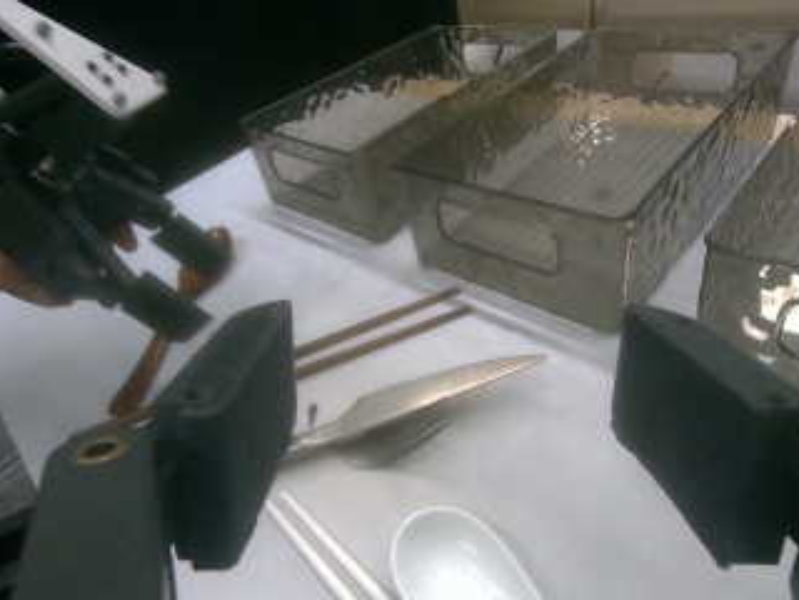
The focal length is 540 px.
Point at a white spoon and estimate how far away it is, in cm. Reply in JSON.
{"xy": [453, 558], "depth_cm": 20.9}
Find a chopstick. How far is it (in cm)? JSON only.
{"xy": [345, 578], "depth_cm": 22.6}
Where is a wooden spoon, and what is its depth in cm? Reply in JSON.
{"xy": [121, 406], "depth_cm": 33.2}
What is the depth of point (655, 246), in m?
0.286
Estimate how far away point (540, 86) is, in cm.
42.3
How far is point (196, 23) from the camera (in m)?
1.203
